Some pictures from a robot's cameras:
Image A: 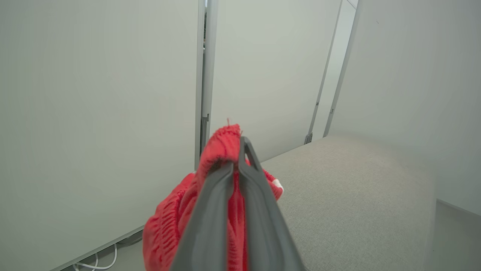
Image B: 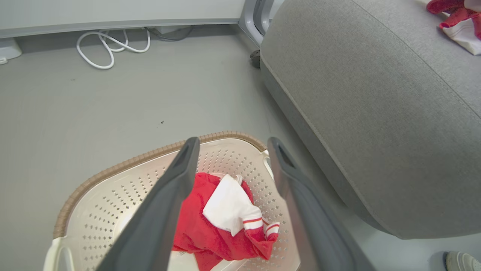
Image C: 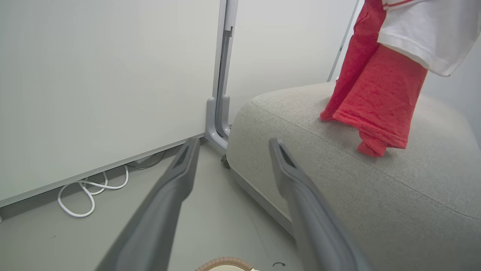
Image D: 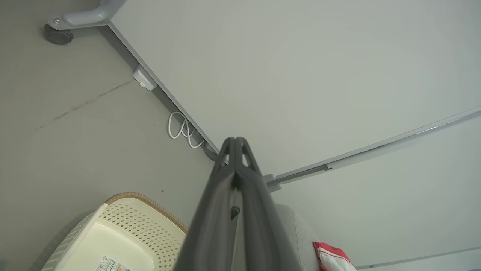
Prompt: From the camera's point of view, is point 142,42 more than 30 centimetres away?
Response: Yes

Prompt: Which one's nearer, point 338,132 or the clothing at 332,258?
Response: clothing at 332,258

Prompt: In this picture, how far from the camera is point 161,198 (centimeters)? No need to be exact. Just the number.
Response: 61

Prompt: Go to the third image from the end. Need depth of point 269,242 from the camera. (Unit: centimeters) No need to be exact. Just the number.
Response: 26

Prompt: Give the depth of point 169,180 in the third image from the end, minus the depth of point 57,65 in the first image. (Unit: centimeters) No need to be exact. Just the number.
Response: -34

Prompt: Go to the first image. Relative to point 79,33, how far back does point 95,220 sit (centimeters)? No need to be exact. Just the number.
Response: 16

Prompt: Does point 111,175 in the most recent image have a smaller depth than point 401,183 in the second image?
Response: No

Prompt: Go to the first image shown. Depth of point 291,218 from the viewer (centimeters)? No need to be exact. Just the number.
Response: 47

